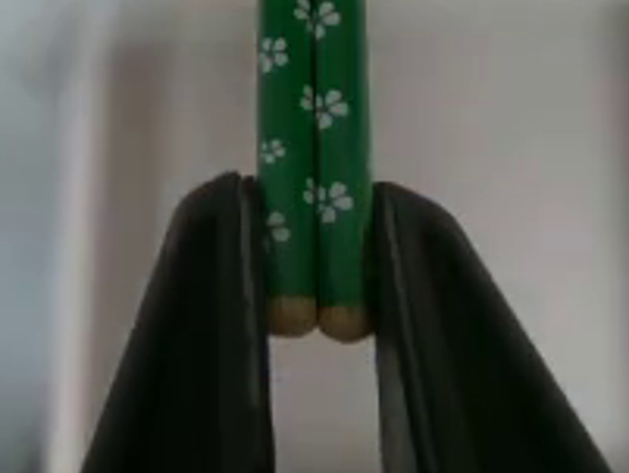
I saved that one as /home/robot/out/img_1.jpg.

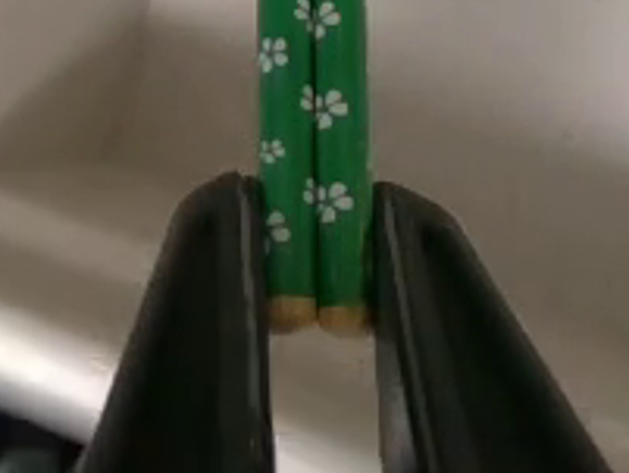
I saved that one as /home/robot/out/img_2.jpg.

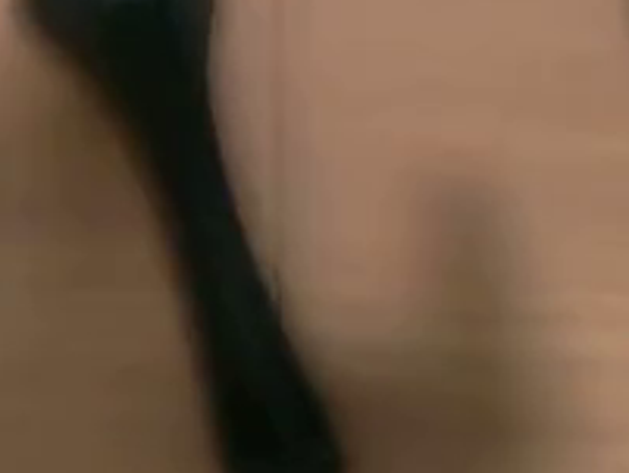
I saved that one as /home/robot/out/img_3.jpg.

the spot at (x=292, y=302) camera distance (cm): 19.9
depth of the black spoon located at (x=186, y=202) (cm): 20.1
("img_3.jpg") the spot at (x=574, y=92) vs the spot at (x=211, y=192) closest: spot at (x=211, y=192)
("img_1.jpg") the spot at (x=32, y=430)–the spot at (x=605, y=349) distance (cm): 62.3
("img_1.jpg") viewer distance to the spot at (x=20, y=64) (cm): 60.6
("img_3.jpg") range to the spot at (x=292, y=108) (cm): 22.6
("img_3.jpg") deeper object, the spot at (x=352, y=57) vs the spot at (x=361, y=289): spot at (x=352, y=57)
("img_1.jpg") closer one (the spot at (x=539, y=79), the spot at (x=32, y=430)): spot at (x=539, y=79)
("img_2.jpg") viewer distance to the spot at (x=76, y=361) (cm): 25.6
